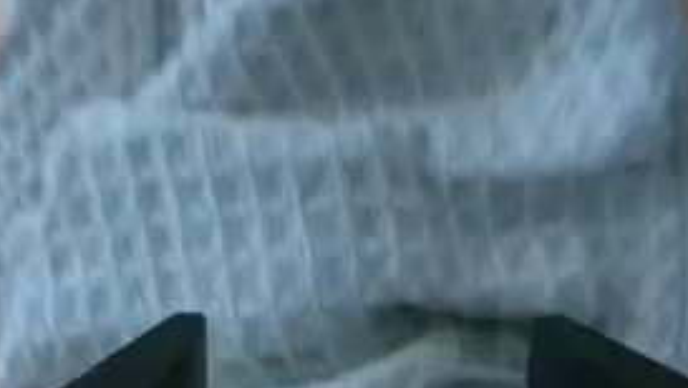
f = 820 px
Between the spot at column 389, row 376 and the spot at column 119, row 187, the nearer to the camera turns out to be the spot at column 389, row 376.
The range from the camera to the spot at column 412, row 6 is 14 cm.
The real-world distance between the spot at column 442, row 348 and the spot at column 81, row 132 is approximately 8 cm.
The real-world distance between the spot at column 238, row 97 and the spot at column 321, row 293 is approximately 4 cm.
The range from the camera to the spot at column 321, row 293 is 14 cm.
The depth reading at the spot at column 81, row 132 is 16 cm.
